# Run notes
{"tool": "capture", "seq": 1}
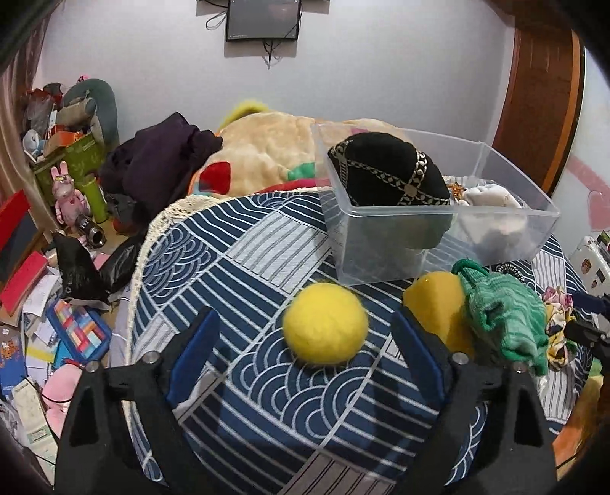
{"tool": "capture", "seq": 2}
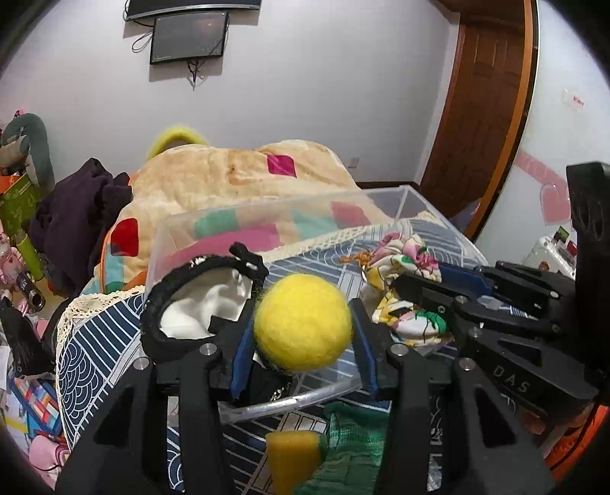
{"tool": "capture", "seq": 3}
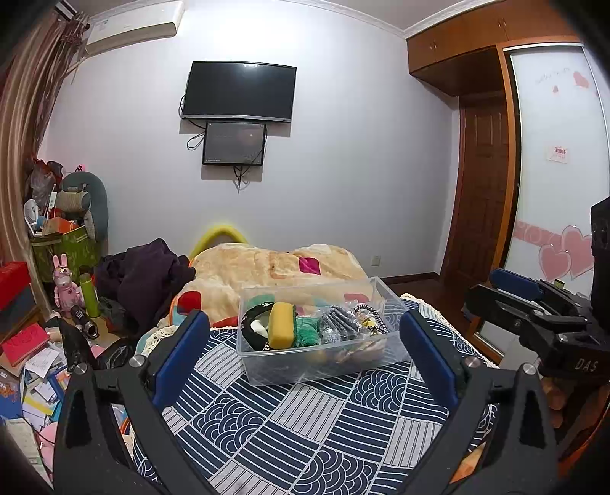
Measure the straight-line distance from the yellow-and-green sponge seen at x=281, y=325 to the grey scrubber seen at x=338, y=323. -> 91 mm
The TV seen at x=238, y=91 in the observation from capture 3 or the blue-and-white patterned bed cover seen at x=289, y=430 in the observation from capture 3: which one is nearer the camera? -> the blue-and-white patterned bed cover
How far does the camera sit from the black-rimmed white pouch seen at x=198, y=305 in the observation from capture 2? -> 131 mm
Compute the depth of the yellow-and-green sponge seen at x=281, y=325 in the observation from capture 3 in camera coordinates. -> 271 mm
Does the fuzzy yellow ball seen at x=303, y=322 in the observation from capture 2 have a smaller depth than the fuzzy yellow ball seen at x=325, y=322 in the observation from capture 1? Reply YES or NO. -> YES
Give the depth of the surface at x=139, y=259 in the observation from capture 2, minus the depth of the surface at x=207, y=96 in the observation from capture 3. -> -787 mm
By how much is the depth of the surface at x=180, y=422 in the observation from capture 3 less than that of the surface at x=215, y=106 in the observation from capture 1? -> 959 mm
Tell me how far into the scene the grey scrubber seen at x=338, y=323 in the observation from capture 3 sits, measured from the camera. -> 321 mm
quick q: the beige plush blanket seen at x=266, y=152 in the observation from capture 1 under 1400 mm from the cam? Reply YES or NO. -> YES
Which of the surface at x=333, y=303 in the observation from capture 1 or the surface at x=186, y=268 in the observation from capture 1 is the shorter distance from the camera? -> the surface at x=333, y=303 in the observation from capture 1
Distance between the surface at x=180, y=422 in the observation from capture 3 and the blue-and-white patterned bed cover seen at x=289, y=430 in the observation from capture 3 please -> 140 mm
